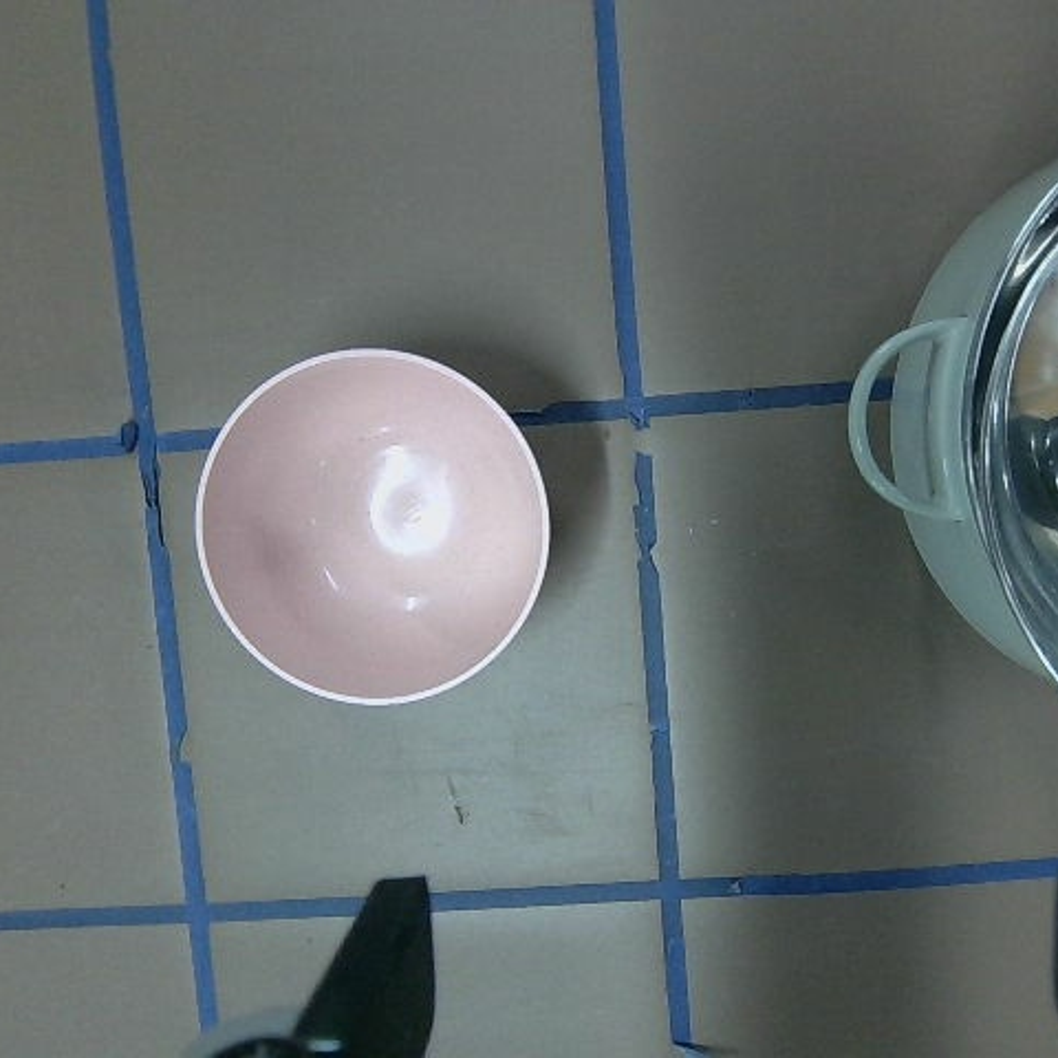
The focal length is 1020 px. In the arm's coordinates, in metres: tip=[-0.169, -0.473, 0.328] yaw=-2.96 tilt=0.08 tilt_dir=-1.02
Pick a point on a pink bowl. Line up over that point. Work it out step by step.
Pink bowl: at (373, 534)
Spot straight below the gripper: (707, 623)
Gap right in the image ≈ -0.158 m
Gap up in the image ≈ 0.047 m
Image right, in the arm's axes = (cos(yaw), sin(yaw)) = (cos(-2.96), sin(-2.96)) = (-0.984, -0.181)
Image up, in the arm's axes = (-sin(yaw), cos(yaw)) = (0.181, -0.984)
Move = gap right × image right + gap up × image up = -0.158 × (-0.984, -0.181) + 0.047 × (0.181, -0.984) = (0.164, -0.018) m
Target = tip + move = (-0.169, -0.473) + (0.164, -0.018) = (-0.005, -0.491) m
Length of the move = √(0.164² + (-0.018)²) = 0.165 m
Lined up before moving (within 0.02 m)? 0.165 ≥ 0.02, so no
